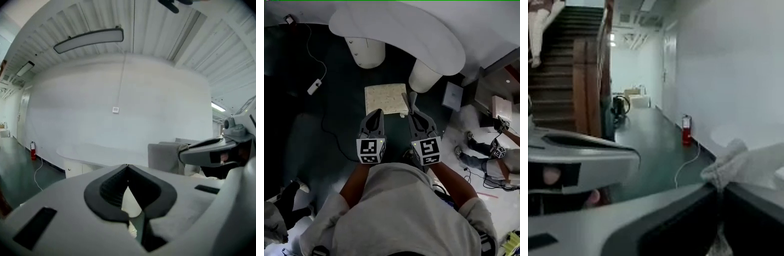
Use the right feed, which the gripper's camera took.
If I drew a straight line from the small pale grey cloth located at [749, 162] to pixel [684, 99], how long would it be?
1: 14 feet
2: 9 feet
2

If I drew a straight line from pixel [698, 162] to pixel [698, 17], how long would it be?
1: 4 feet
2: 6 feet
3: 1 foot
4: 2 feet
2

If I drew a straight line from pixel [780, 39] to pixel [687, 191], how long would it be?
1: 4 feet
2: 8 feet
1

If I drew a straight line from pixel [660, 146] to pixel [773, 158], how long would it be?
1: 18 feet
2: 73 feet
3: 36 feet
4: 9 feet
4

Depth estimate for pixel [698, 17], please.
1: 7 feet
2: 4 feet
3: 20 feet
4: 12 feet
1

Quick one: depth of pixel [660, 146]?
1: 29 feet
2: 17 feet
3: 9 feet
3

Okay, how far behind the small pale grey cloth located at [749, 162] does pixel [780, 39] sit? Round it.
3 feet.

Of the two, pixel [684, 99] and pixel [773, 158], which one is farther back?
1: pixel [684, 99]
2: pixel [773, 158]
1

